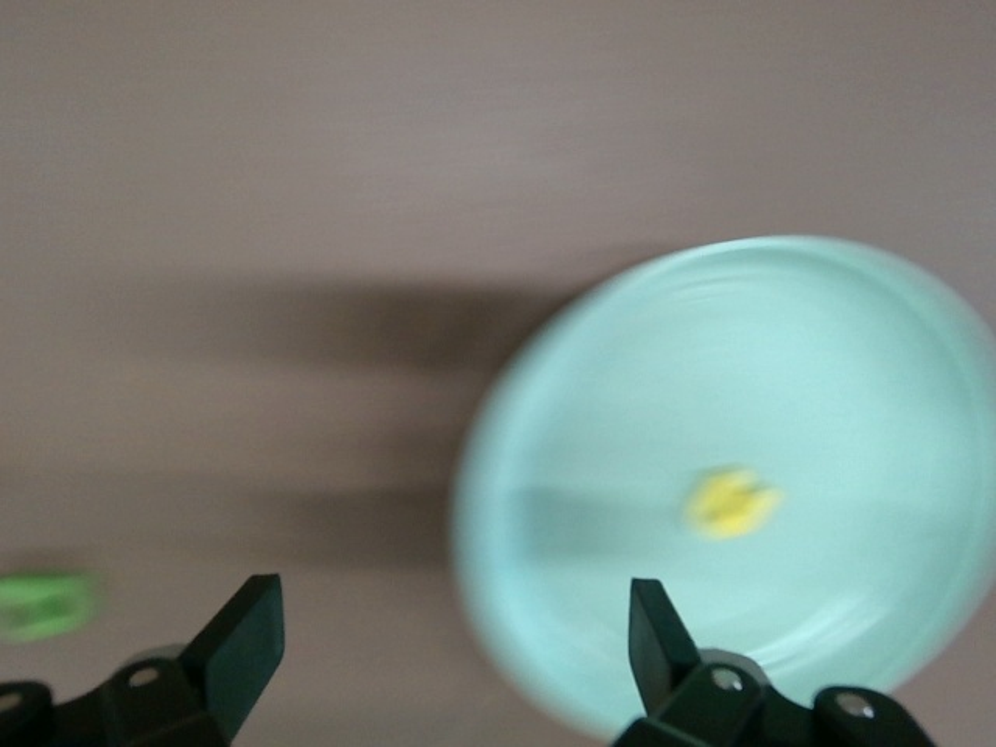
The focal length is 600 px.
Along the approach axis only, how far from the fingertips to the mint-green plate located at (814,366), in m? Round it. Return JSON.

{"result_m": 0.07}

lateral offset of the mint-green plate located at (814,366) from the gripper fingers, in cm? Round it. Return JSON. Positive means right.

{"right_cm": 13}

